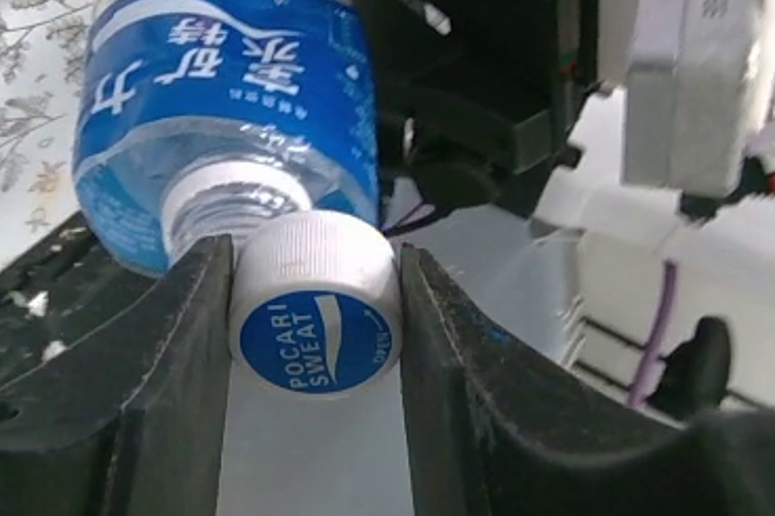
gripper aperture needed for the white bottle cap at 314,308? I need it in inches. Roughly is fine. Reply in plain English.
The width across the white bottle cap at 314,308 works out to 1 in.
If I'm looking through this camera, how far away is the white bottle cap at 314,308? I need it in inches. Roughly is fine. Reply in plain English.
The camera is separated from the white bottle cap at 314,308 by 5 in.
